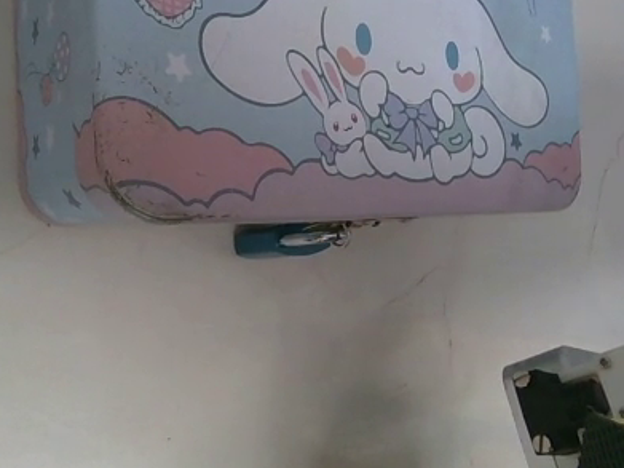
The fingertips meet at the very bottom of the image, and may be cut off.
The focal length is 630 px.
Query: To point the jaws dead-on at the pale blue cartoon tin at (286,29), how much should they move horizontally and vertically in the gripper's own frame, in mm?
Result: Right by 5 millimetres and up by 48 millimetres.
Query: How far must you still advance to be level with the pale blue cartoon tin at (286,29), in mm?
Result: About 84 millimetres.
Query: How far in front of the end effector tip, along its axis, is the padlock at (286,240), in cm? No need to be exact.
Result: About 11 centimetres.
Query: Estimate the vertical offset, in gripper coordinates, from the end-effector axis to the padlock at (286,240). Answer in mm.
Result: Down by 21 millimetres.
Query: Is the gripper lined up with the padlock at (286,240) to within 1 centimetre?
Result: No.
